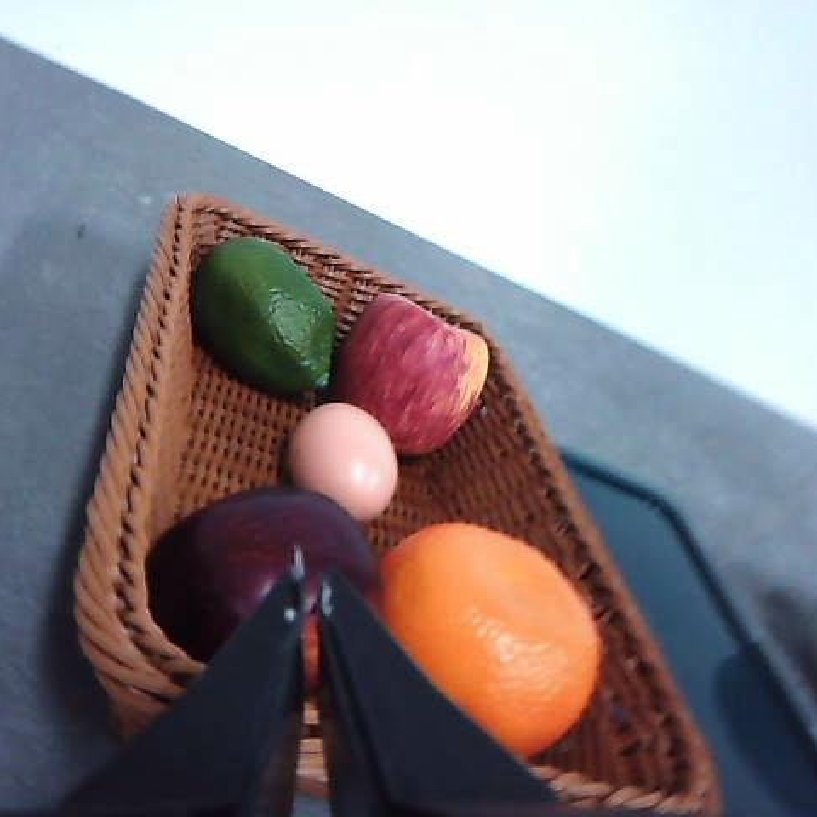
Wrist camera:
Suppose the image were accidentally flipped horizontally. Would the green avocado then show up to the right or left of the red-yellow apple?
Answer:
right
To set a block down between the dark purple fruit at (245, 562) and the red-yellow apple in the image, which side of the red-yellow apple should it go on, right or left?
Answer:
left
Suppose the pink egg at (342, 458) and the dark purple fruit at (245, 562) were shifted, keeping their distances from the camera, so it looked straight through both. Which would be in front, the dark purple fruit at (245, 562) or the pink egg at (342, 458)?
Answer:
the dark purple fruit
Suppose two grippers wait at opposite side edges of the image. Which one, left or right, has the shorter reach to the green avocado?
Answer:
left
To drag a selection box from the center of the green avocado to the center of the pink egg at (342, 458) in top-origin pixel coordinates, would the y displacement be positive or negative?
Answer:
positive
